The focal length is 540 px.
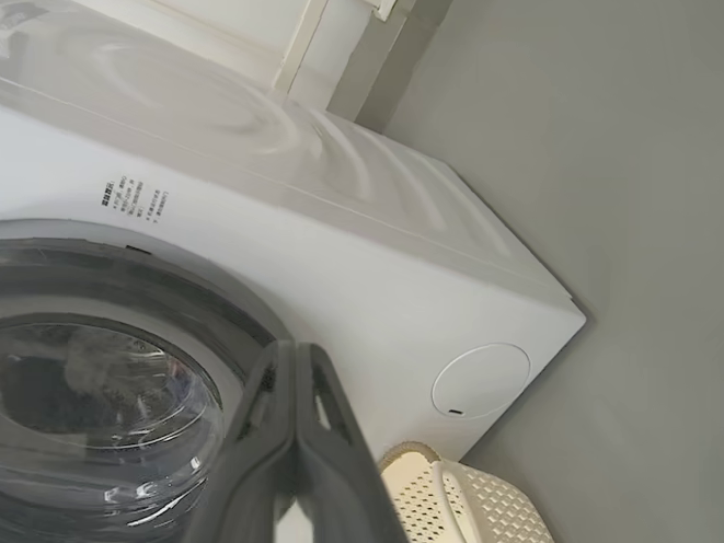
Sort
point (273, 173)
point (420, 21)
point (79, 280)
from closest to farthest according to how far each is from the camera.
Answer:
point (79, 280) < point (273, 173) < point (420, 21)

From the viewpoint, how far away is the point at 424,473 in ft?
1.867

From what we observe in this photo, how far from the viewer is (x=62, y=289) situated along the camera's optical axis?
0.372 meters

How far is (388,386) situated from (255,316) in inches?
7.39

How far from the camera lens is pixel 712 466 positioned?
1.442 feet

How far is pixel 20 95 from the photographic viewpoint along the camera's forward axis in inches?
13.75

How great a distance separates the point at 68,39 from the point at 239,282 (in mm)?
306

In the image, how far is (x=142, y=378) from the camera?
1.641 feet

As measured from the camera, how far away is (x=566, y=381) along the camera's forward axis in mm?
584

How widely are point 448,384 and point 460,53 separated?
67.4cm

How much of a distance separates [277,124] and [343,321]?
0.764 ft

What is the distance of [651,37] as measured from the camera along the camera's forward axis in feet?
2.032

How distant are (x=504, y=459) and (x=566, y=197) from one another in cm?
30.7

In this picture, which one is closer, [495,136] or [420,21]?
[495,136]

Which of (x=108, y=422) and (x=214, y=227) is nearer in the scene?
(x=214, y=227)

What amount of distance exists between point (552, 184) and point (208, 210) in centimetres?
45.5

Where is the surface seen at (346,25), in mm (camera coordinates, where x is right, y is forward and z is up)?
(-31, 1140, 519)

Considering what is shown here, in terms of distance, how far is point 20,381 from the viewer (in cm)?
47.1

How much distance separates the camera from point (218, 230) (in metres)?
0.410

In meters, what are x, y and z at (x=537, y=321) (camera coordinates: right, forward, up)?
(0.163, 0.536, -0.048)

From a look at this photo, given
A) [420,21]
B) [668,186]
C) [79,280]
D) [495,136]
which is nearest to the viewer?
[79,280]

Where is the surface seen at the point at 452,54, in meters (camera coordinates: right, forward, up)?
(0.167, 1.028, 0.402)

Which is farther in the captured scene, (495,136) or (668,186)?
(495,136)
